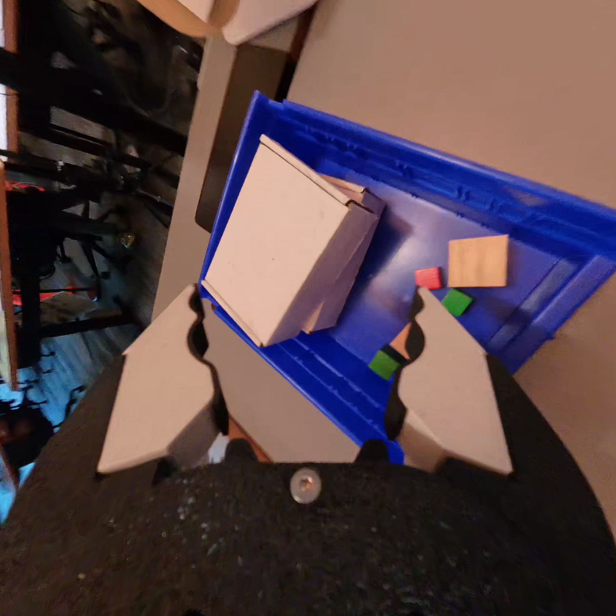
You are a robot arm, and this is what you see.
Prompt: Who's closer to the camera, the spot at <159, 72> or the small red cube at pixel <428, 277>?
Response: The small red cube at pixel <428, 277>

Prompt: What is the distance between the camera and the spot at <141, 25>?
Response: 152.8 centimeters

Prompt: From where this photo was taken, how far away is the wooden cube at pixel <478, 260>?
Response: 20.6 centimeters

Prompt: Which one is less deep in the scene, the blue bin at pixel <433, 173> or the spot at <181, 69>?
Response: The blue bin at pixel <433, 173>

